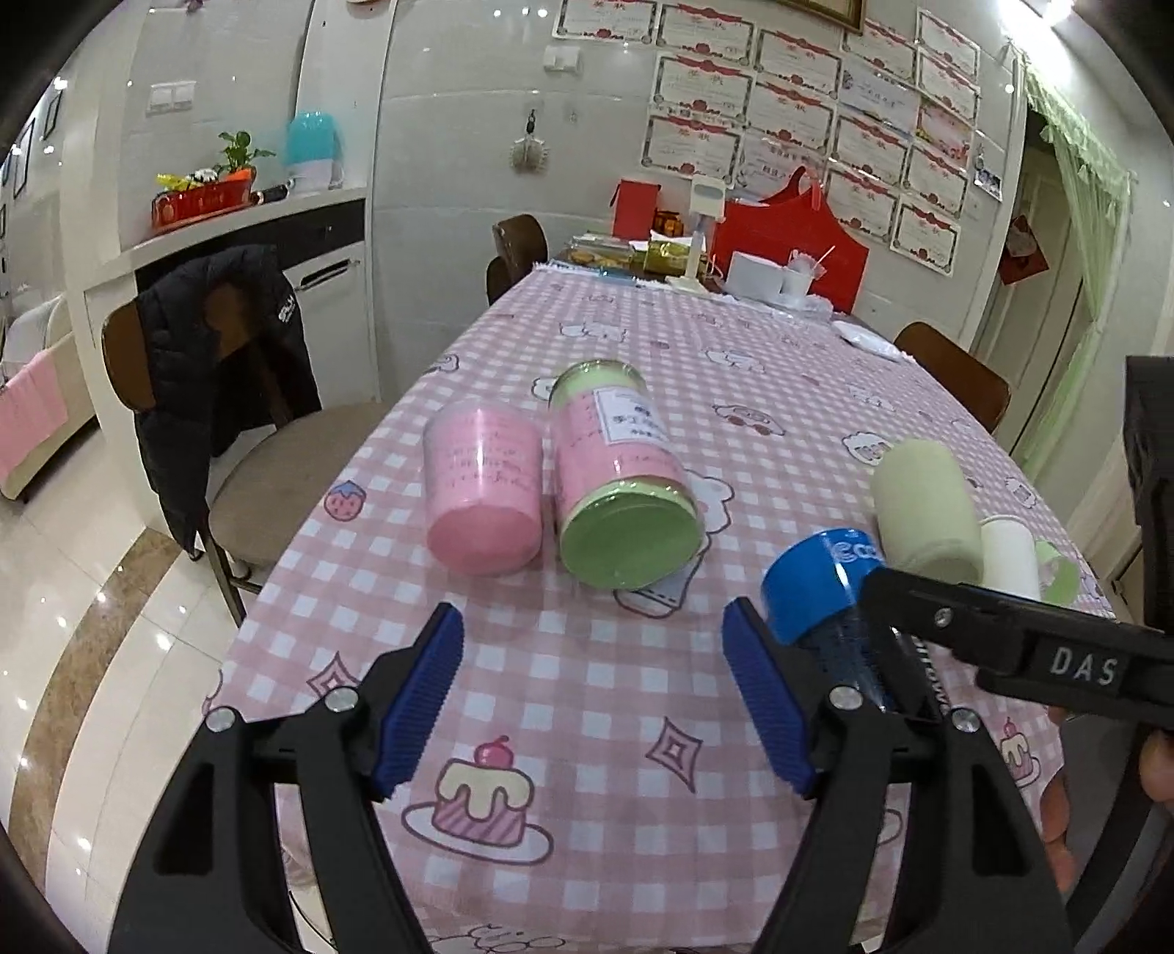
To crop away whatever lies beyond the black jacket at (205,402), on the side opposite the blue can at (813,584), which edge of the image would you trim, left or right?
left

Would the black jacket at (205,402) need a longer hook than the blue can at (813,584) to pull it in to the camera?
yes

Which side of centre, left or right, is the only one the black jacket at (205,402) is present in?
left

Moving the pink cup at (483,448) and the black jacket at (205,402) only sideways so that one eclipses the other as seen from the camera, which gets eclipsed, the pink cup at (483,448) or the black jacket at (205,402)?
the black jacket

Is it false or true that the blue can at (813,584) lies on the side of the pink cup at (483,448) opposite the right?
false

